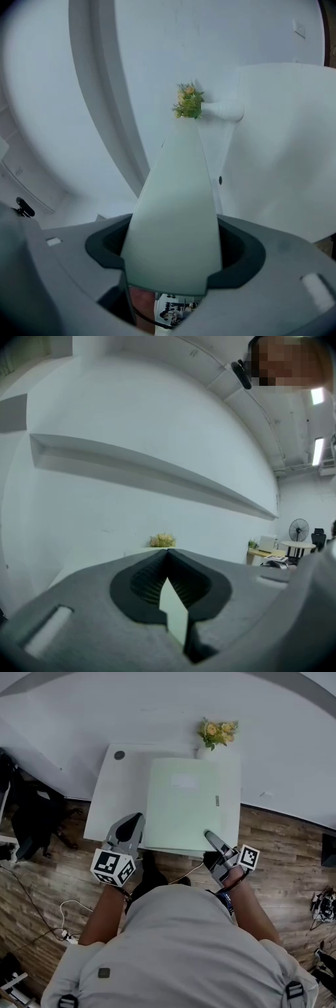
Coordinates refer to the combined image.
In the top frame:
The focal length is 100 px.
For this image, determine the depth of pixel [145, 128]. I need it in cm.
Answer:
60.4 centimeters
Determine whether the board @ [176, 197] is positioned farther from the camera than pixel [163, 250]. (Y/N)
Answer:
Y
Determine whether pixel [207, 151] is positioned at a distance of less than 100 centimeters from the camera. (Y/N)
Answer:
Y
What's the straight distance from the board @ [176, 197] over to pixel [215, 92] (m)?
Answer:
0.548 meters
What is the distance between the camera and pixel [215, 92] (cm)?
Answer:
39.6 centimeters
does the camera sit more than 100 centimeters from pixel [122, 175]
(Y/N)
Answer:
N
